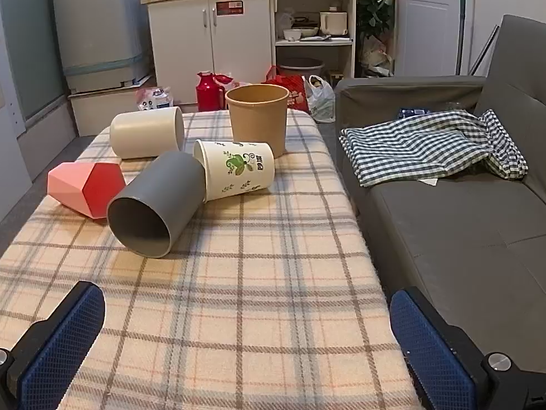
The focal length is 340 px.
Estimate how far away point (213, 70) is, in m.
1.891
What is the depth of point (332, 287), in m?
0.275
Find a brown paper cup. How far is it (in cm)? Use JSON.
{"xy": [256, 107], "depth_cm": 42.3}
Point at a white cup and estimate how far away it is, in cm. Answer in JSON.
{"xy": [238, 168], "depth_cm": 36.4}
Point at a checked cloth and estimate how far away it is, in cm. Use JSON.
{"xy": [439, 143], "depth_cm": 82.5}
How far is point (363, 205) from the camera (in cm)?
83.1
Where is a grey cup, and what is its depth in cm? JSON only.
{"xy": [157, 206], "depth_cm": 28.7}
